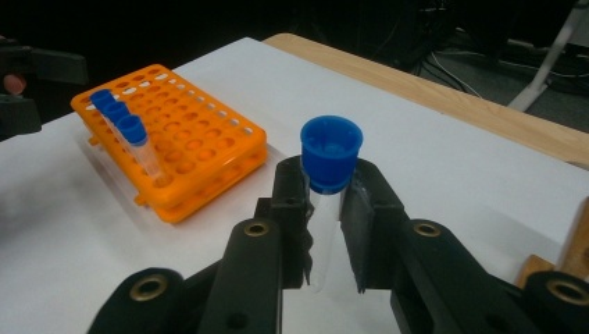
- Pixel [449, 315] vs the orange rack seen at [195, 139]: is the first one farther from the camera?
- No
